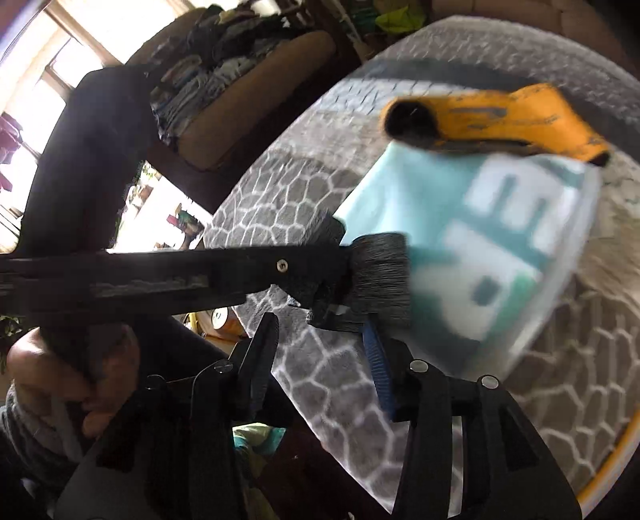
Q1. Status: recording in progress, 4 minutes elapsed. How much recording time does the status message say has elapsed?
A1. The status message says 4 minutes have elapsed.

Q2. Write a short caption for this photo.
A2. Gripper holding a brush over a table

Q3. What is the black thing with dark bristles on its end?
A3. A brush

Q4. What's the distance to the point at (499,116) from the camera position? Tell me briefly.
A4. Estimated at 16 cm.

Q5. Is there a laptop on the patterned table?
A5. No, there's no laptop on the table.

